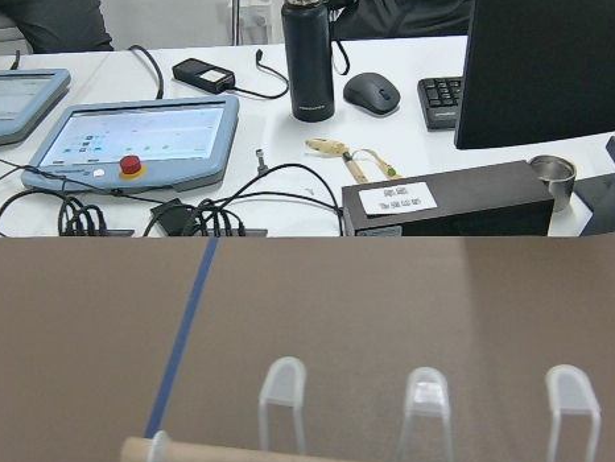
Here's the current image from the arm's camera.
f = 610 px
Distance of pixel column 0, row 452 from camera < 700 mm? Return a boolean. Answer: True
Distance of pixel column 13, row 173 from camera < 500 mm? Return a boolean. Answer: False
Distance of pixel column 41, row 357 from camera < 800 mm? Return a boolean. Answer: True
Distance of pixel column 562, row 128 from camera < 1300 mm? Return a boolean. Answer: True
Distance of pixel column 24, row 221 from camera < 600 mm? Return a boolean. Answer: False
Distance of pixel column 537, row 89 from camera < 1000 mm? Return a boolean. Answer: True
